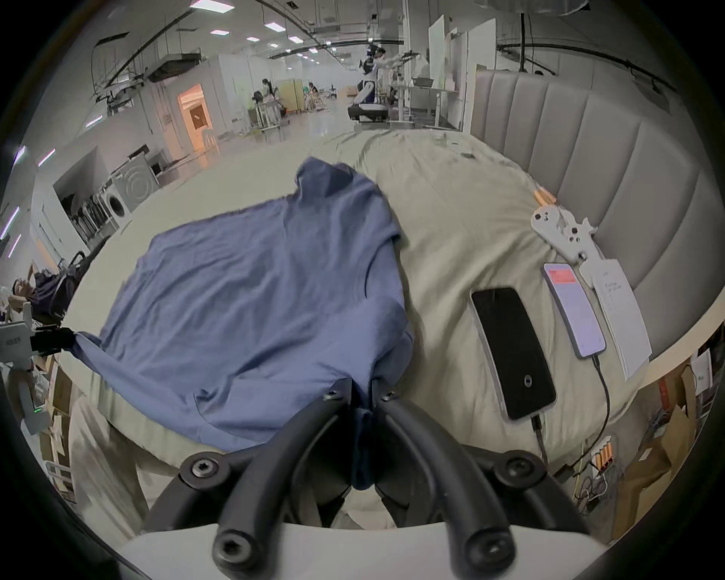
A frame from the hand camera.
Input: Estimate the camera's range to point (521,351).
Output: Around 19.3 cm
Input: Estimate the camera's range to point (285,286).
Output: Around 27.7 cm
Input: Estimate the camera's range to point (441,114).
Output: Around 299.2 cm
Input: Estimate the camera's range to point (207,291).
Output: Around 28.3 cm
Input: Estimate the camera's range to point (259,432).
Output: Around 14.9 cm
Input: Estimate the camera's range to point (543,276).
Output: Around 26.0 cm
